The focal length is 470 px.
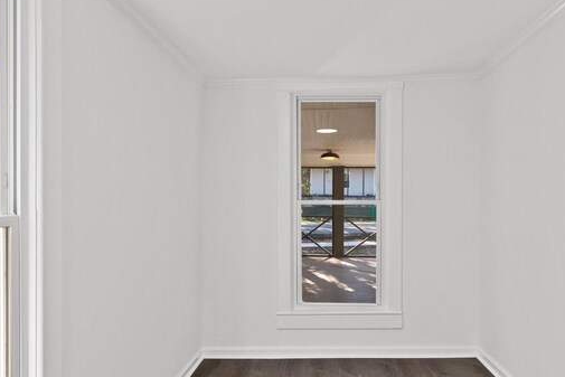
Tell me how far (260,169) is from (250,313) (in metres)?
1.24

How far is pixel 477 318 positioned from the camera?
3.90m

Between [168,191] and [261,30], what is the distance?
48.1 inches

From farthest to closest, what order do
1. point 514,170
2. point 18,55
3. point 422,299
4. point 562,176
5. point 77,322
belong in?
point 422,299
point 514,170
point 562,176
point 77,322
point 18,55

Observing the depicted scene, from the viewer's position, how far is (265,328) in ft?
13.4

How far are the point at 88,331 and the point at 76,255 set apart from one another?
380 millimetres

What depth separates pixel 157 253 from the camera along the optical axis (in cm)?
304

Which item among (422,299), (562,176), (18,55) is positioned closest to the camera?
(18,55)

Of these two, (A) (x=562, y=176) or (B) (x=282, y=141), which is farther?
(B) (x=282, y=141)

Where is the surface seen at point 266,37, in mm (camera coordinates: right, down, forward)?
(-96, -956, 3010)

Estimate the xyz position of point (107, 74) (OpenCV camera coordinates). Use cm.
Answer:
(-85, -56, 237)

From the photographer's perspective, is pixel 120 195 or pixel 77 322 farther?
pixel 120 195

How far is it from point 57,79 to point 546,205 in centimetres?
259

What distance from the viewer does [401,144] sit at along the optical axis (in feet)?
13.0

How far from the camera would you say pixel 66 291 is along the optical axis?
6.57 ft

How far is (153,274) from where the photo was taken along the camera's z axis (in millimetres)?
2988

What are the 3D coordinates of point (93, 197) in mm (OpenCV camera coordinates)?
(-862, 41, 2231)

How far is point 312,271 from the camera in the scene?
4206mm

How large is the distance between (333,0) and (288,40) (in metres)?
0.69

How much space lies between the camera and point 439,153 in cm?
392

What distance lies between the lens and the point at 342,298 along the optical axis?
4159 mm

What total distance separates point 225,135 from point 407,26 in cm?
189

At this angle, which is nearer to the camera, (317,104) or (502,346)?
(502,346)
